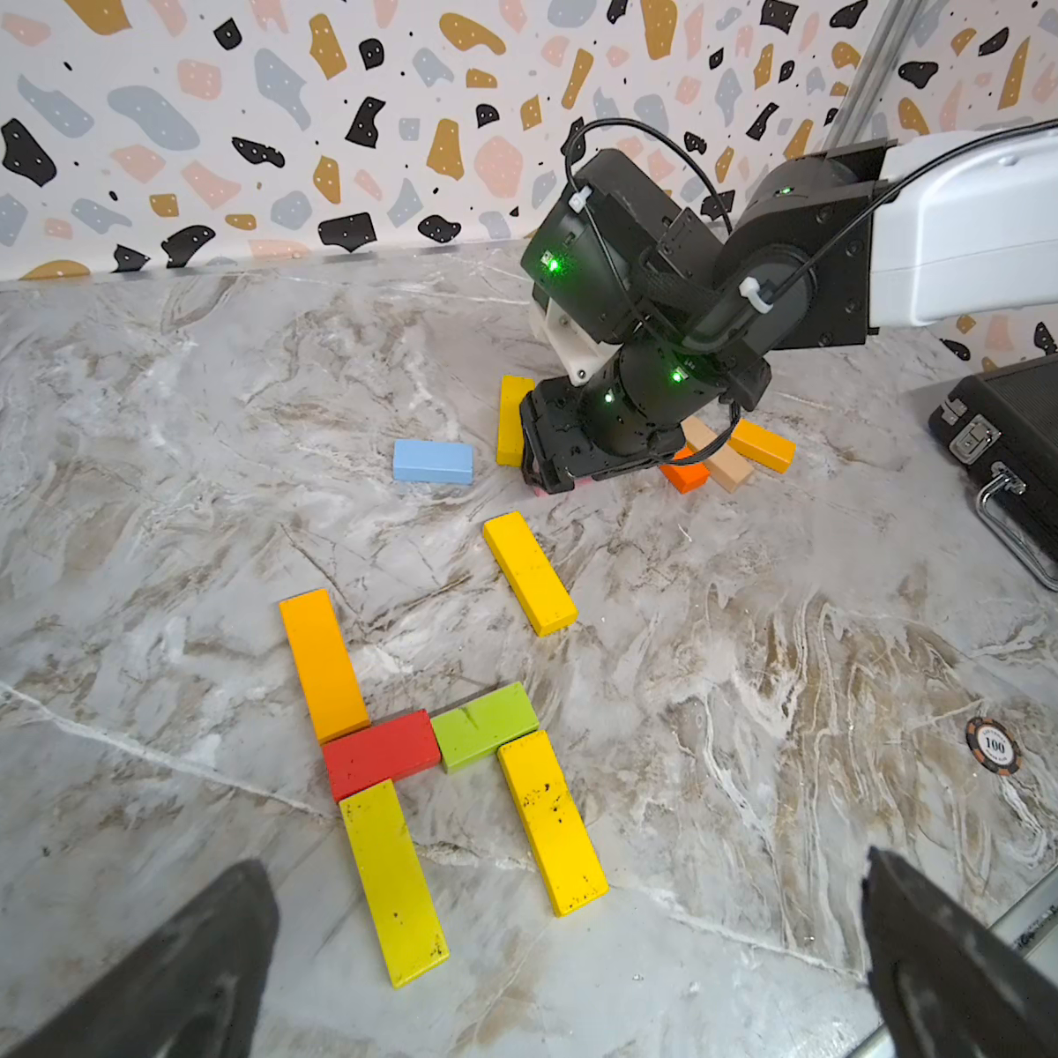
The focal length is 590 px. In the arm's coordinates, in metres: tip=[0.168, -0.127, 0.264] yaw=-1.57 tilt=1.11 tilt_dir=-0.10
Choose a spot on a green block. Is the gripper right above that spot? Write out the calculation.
Green block: pixel (473, 729)
Going straight down, the gripper lands at: (460, 977)
Error right in the image ≈ -0.005 m (measured parallel to the ground, though from here the point appears right of the landing spot)
Error up in the image ≈ 0.114 m
Image right, in the arm's axes = (cos(yaw), sin(yaw)) = (cos(-1.57), sin(-1.57)) = (0.001, -1.000)
Image up, in the arm's axes = (-sin(yaw), cos(yaw)) = (1.000, 0.001)
Move = error right × image right + error up × image up = -0.005 × (0.001, -1.000) + 0.114 × (1.000, 0.001) = (0.114, 0.005) m
Target = tip + move = (0.168, -0.127) + (0.114, 0.005) = (0.282, -0.122) m
Distance to move = √(0.114² + 0.005²) = 0.114 m
Lined up (within 0.02 m)? 0.114 ≥ 0.02, so no
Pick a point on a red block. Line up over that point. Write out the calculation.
Red block: pixel (391, 751)
Going straight down, the gripper lands at: (460, 977)
Error right in the image ≈ -0.050 m
Error up in the image ≈ 0.098 m
Image right, in the arm's axes = (cos(yaw), sin(yaw)) = (cos(-1.57), sin(-1.57)) = (0.001, -1.000)
Image up, in the arm's axes = (-sin(yaw), cos(yaw)) = (1.000, 0.001)
Move = error right × image right + error up × image up = -0.050 × (0.001, -1.000) + 0.098 × (1.000, 0.001) = (0.098, 0.050) m
Target = tip + move = (0.168, -0.127) + (0.098, 0.050) = (0.266, -0.077) m
Distance to move = √(0.098² + 0.050²) = 0.110 m
Lined up already (within 0.02 m)? 0.110 ≥ 0.02, so no
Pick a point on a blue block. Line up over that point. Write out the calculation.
Blue block: pixel (426, 460)
Going straight down, the gripper lands at: (460, 977)
Error right in the image ≈ -0.059 m
Error up in the image ≈ 0.304 m
Image right, in the arm's axes = (cos(yaw), sin(yaw)) = (cos(-1.57), sin(-1.57)) = (0.001, -1.000)
Image up, in the arm's axes = (-sin(yaw), cos(yaw)) = (1.000, 0.001)
Move = error right × image right + error up × image up = -0.059 × (0.001, -1.000) + 0.304 × (1.000, 0.001) = (0.304, 0.059) m
Target = tip + move = (0.168, -0.127) + (0.304, 0.059) = (0.472, -0.068) m
Distance to move = √(0.304² + 0.059²) = 0.310 m
Lined up already (within 0.02 m)? 0.310 ≥ 0.02, so no
